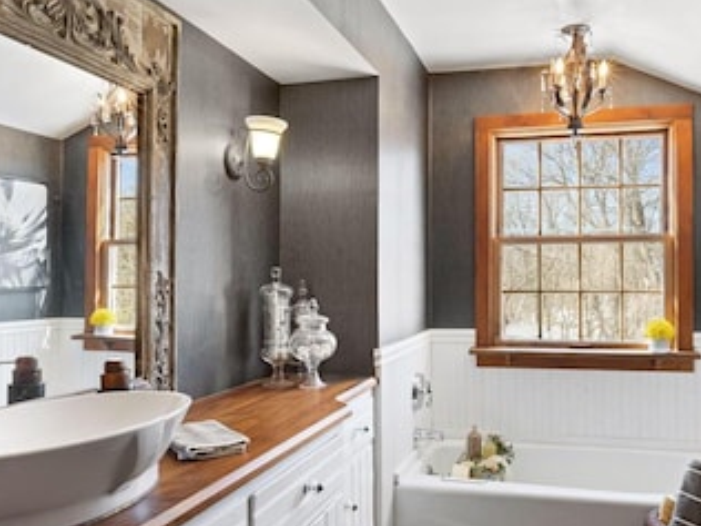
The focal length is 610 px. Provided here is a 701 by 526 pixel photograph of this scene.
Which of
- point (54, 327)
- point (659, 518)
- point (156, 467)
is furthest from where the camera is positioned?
point (659, 518)

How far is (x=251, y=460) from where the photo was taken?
1496mm

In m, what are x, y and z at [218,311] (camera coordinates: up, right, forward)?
(-0.19, -0.48, 2.41)

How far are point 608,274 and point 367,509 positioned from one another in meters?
1.93

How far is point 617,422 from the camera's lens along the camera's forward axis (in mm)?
3254

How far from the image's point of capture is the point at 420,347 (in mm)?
3383

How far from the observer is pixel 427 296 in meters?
3.63

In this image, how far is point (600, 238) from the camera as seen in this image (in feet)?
11.0

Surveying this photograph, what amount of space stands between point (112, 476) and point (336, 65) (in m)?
1.95

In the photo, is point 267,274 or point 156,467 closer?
point 156,467

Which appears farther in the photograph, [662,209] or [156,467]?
[662,209]

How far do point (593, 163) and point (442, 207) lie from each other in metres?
0.93

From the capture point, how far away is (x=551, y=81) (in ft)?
9.53

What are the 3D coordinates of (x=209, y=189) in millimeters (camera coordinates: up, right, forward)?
(270, -500, 2365)

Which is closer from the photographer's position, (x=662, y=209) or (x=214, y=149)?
(x=214, y=149)

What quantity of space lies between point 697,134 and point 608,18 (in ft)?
3.11

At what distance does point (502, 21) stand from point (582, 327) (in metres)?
1.75

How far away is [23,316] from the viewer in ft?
5.26

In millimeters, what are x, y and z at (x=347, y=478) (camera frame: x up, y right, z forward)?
(-759, 4, 2155)

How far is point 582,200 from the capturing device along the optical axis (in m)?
3.43

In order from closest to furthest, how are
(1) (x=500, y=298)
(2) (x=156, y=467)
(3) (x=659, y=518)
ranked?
1. (2) (x=156, y=467)
2. (3) (x=659, y=518)
3. (1) (x=500, y=298)

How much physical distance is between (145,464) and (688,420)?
3014 millimetres

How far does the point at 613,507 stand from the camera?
2.48 m
